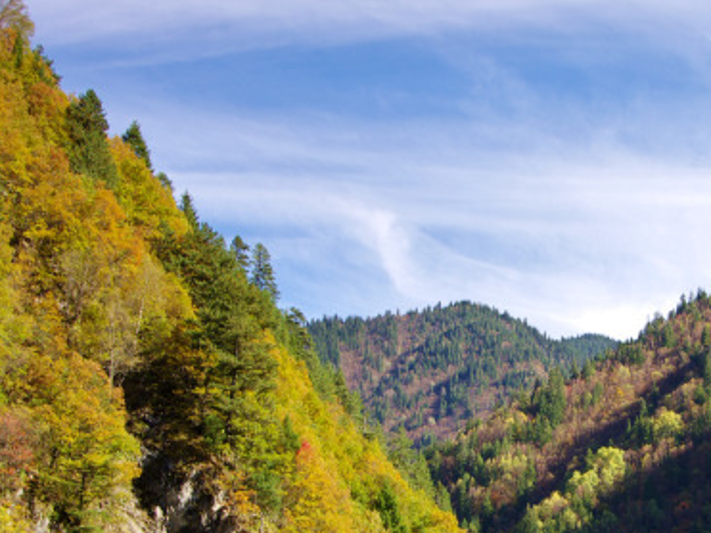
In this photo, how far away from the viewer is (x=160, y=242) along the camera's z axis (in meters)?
80.0

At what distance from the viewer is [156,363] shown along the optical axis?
6815 centimetres

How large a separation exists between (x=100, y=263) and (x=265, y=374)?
10511 millimetres

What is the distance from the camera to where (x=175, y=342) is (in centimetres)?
6831

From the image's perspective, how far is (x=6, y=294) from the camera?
5560 cm

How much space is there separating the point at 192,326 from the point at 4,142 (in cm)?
1367

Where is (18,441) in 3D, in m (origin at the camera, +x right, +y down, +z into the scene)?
(-14.51, 7.90, 53.22)

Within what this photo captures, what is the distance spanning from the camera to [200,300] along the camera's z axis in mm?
73346

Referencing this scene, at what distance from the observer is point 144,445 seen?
65.4 metres

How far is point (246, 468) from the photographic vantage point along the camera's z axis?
6453cm

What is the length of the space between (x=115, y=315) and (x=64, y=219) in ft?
18.9

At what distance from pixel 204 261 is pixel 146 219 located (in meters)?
5.24

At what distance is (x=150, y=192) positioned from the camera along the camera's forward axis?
3297 inches

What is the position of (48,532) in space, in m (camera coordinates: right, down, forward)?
(-13.67, 12.25, 54.43)

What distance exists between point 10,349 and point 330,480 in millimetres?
24445

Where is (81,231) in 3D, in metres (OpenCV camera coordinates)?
(-14.07, -1.67, 64.38)

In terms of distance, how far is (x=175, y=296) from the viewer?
7359cm

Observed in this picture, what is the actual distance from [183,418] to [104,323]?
685cm
